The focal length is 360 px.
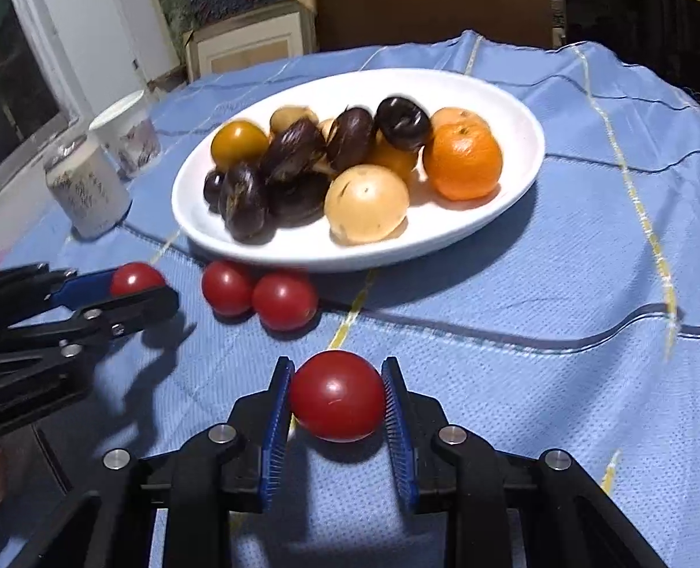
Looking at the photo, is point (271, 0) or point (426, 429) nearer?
point (426, 429)

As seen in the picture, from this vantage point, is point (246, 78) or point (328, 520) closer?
point (328, 520)

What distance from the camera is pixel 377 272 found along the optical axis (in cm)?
18.3

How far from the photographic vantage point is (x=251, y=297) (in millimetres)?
168

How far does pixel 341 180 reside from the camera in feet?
0.566

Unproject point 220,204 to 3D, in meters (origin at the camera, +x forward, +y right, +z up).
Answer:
(0.201, -0.078, 0.048)

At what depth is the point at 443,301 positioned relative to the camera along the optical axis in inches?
6.47

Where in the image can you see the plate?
[525, 156]

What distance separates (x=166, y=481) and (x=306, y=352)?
0.099 metres

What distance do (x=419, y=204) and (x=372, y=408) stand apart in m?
0.132

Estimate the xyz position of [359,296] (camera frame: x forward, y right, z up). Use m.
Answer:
(0.175, 0.005, -0.006)

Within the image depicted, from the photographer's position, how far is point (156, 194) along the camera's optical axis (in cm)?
29.6

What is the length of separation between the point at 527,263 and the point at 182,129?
439 mm

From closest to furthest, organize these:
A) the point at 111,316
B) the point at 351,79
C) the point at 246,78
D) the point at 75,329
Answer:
the point at 75,329
the point at 111,316
the point at 351,79
the point at 246,78

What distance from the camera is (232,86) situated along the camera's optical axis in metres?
0.505

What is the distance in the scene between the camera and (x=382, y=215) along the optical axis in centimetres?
16.7

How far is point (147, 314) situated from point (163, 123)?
1.463ft

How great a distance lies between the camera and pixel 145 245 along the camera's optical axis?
245 millimetres
